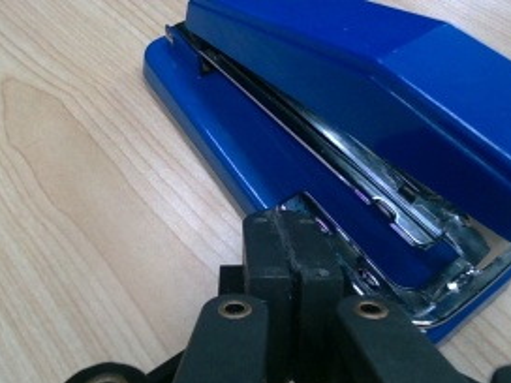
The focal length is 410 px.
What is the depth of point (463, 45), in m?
0.085
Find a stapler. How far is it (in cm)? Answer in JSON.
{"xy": [361, 119], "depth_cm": 9.2}
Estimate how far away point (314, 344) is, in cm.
7.6
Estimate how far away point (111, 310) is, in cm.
10.8
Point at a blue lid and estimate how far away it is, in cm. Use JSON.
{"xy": [493, 137], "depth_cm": 7.2}
